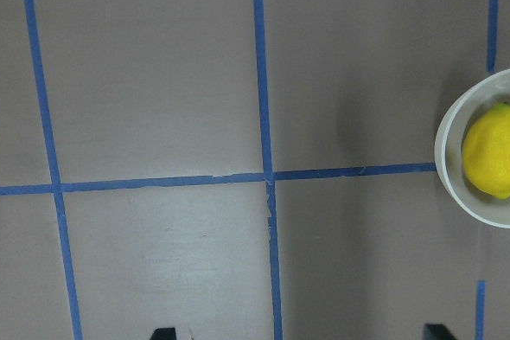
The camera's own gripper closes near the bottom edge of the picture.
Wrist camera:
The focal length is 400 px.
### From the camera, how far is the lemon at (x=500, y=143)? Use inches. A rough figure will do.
15 inches

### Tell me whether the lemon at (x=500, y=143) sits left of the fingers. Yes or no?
No

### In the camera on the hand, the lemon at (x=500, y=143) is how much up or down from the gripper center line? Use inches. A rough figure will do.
Up by 3 inches

